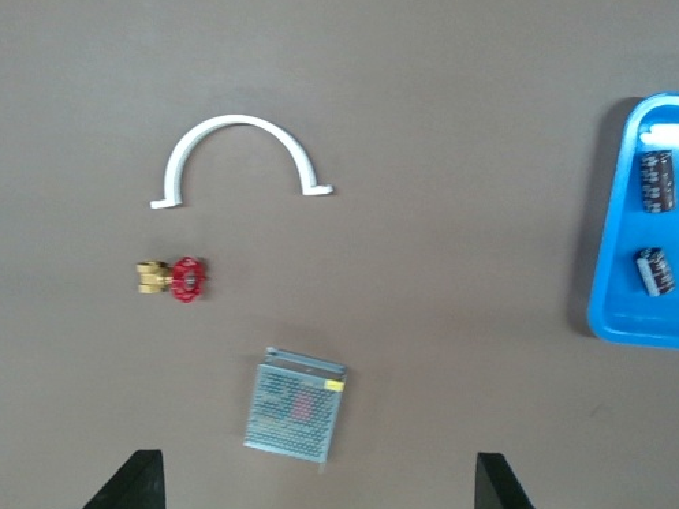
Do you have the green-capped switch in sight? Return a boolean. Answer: False
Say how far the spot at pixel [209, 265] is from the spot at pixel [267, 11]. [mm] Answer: Roughly 285 millimeters in a straight line.
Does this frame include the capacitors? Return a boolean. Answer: True
